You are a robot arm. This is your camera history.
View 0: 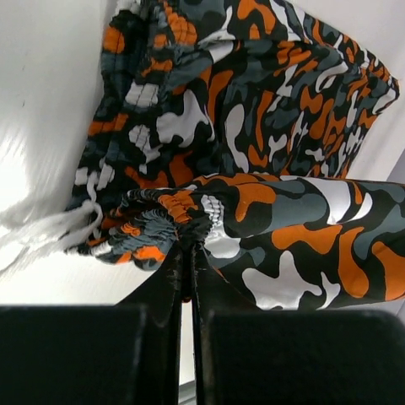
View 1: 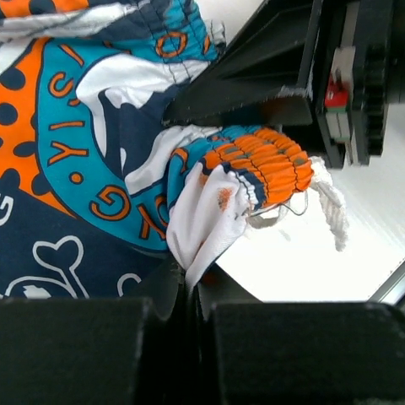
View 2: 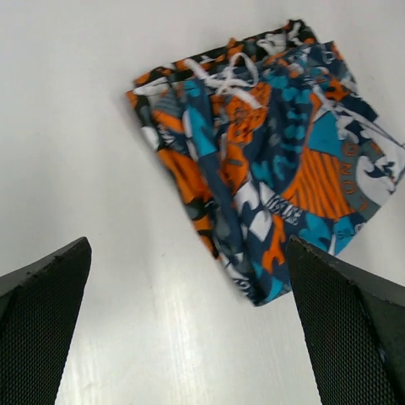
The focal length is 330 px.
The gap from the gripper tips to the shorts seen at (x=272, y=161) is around 248 millimetres.
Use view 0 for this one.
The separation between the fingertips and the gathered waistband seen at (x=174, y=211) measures 15 millimetres.
